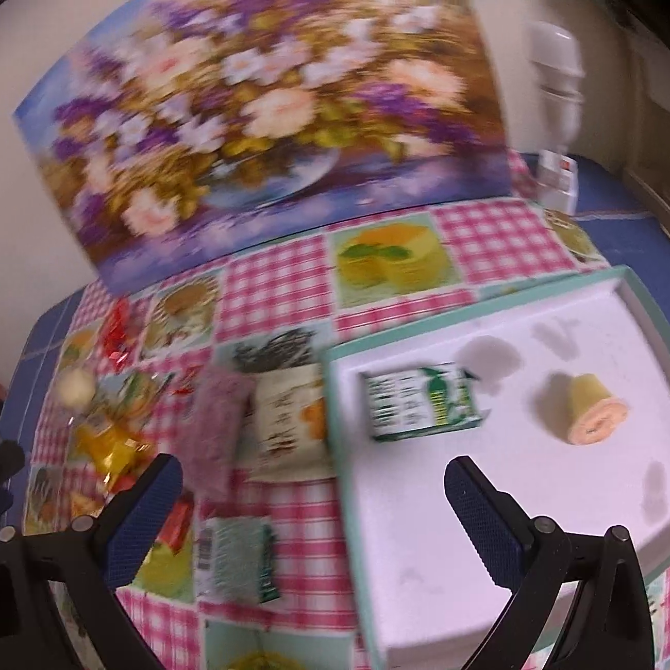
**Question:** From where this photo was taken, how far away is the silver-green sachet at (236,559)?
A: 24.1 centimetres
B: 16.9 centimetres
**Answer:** B: 16.9 centimetres

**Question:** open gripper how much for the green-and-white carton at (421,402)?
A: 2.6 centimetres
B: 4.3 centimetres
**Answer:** B: 4.3 centimetres

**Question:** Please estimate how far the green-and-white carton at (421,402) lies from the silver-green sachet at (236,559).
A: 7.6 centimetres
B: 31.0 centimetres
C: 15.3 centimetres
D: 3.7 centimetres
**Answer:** C: 15.3 centimetres

